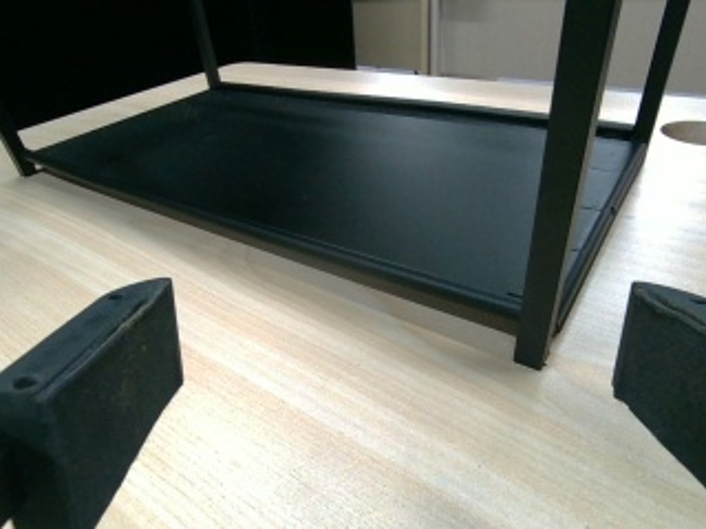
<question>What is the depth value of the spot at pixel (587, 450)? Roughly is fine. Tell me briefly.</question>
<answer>It's about 18 centimeters away.</answer>
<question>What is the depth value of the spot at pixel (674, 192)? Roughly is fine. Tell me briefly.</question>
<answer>It's about 34 centimeters away.</answer>
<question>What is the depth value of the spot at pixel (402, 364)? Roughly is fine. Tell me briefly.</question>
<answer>It's about 23 centimeters away.</answer>
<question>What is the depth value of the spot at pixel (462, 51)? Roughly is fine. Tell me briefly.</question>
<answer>It's about 152 centimeters away.</answer>
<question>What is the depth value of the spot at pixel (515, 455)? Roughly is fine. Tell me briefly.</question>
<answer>It's about 18 centimeters away.</answer>
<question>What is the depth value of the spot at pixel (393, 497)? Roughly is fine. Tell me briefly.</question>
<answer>It's about 17 centimeters away.</answer>
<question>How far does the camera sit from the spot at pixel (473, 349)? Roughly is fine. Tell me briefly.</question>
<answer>The spot at pixel (473, 349) sits about 23 centimeters away.</answer>
